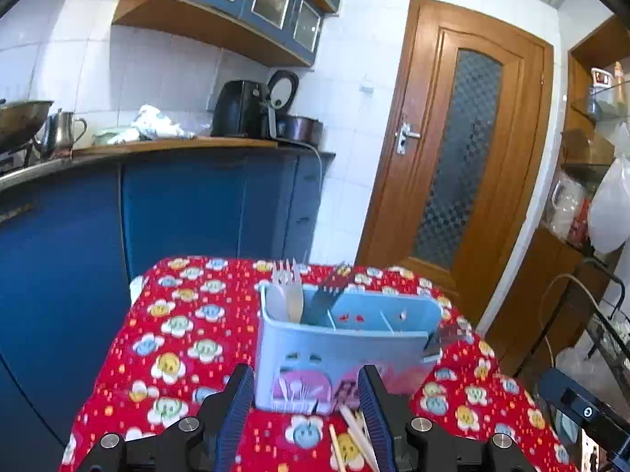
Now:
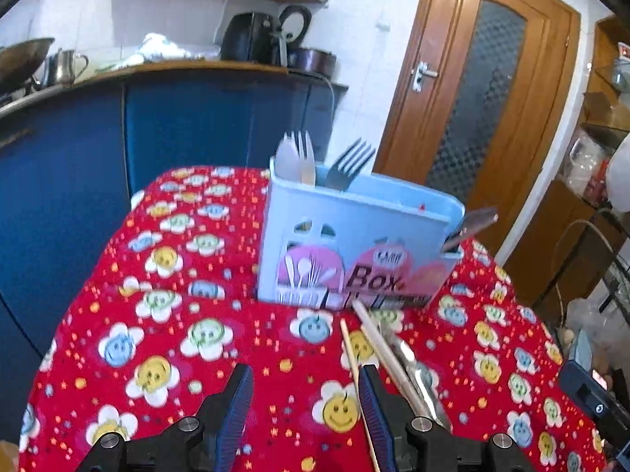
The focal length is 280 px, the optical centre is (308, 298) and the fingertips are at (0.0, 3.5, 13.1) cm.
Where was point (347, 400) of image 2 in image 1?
out of view
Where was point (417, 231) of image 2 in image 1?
[395, 349]
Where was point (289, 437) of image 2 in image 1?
out of view
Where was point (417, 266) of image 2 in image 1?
[398, 373]
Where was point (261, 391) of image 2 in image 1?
out of view
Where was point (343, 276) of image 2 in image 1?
[330, 390]
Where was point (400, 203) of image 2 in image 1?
[383, 312]
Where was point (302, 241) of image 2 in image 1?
[293, 366]
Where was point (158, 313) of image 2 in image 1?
[167, 421]
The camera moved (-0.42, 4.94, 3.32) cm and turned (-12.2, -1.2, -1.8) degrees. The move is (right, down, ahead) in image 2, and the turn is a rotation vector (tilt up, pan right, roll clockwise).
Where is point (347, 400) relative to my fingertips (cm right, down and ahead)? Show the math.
Same point in image 1: out of view, so can't triangulate
Depth by eye ≈ 18.9 cm
Right of the camera ≈ 2.8 cm
Down from the camera ≈ 7.2 cm
Offset = (right, down, depth) - fingertips = (2.8, 7.2, 18.9) - (0.0, 3.5, 13.1) = (2.8, 3.7, 5.8) cm
Would the fingertips close on that exact spot? no
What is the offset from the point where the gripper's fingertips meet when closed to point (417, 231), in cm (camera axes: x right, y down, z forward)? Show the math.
Same point in image 1: (395, 349)
Lens distortion: too large to triangulate
Depth by eye ≈ 20.4 cm
Right of the camera ≈ 8.6 cm
Down from the camera ≈ -5.4 cm
Offset = (right, down, depth) - fingertips = (8.6, -5.4, 20.4) - (0.0, 3.5, 13.1) = (8.6, -8.9, 7.3) cm
Would the fingertips close on that exact spot? no
